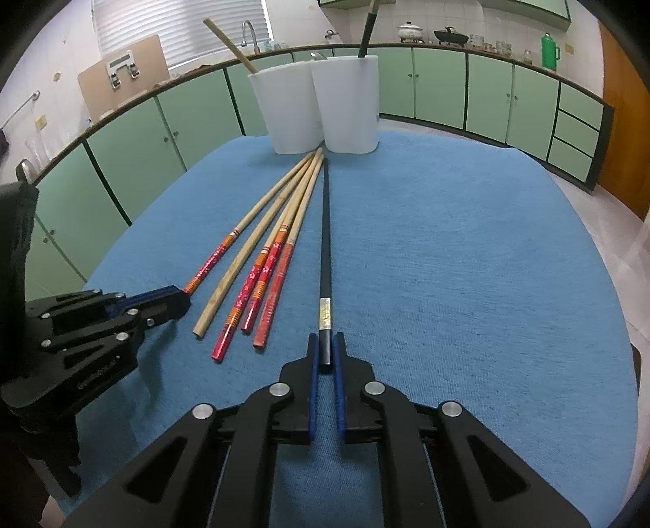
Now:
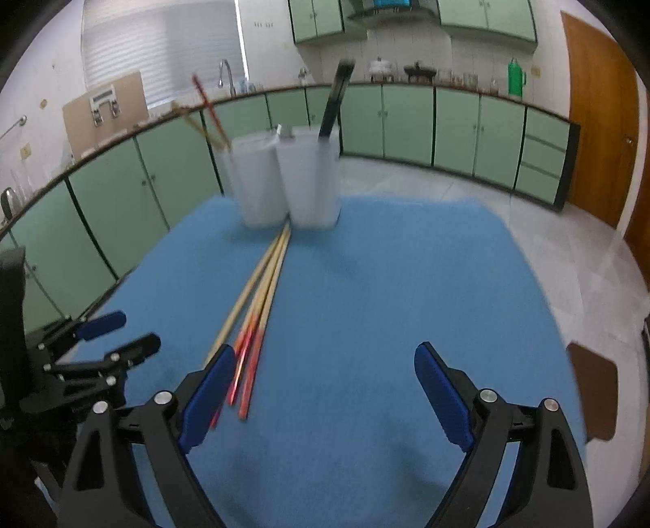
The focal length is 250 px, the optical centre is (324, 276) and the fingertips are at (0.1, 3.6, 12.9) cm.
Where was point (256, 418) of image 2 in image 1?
[276, 347]
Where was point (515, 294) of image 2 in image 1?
[564, 237]
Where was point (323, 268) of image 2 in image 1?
[362, 186]
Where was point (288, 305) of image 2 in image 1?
[322, 220]
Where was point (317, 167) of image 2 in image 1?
[355, 86]
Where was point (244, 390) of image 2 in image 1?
[263, 313]
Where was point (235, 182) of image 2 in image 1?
[263, 105]
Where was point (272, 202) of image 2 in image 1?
[304, 126]
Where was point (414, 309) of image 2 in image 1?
[463, 234]
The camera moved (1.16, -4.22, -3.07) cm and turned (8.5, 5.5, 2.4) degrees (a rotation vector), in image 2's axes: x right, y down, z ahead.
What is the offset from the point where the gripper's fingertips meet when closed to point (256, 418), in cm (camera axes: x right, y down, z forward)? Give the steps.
Same point in image 1: (276, 347)
Lens distortion: too large to triangulate
Estimated depth ≈ 15.2 cm
Right of the camera ≈ -4.9 cm
Down from the camera ≈ 10.1 cm
Offset = (right, down, depth) − fingertips = (-4.9, 10.1, 15.2) − (0.1, 3.6, 12.9) = (-5.0, 6.5, 2.3) cm
Is that point where the fingertips would close? no
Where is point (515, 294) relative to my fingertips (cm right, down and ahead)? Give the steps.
Same point in image 1: (564, 237)
Lens distortion: too large to triangulate
Estimated depth ≈ 20.4 cm
Right of the camera ≈ 19.9 cm
Down from the camera ≈ 1.9 cm
Offset = (right, down, depth) − fingertips = (19.9, 1.9, 20.4) − (0.1, 3.6, 12.9) = (19.8, -1.7, 7.5) cm
Is that point where the fingertips would close? no
